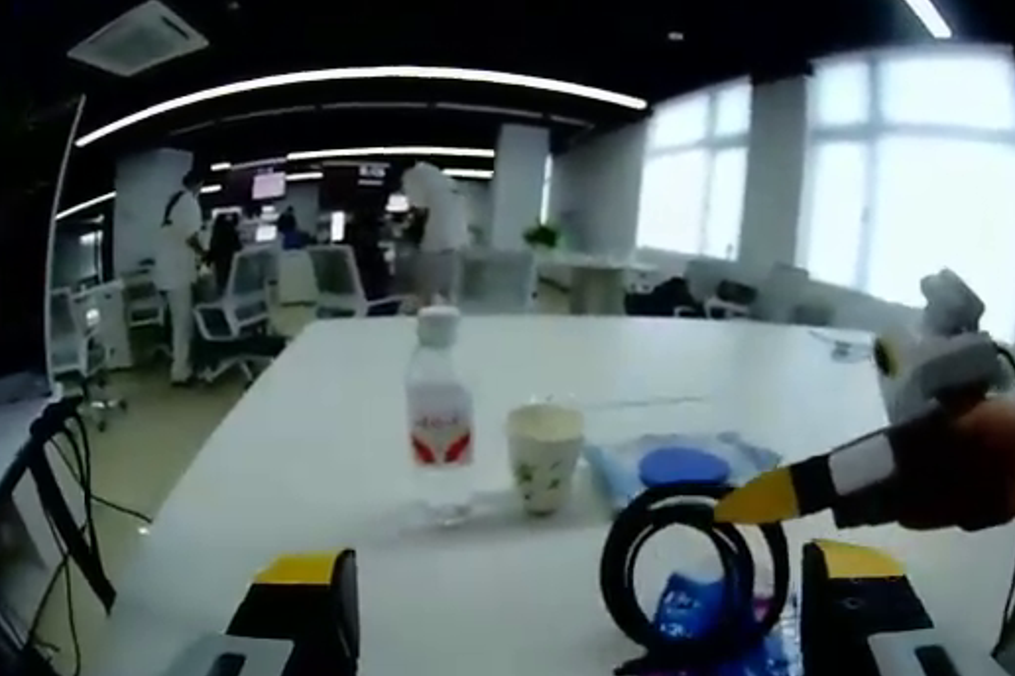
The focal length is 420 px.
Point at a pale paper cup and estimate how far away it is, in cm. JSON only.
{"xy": [543, 456], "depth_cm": 33.0}
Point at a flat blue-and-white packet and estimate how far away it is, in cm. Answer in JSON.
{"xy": [683, 466], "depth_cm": 42.9}
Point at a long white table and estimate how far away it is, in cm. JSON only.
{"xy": [486, 675], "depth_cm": 19.8}
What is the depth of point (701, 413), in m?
0.602
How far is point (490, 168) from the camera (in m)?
5.365
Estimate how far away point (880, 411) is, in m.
0.669
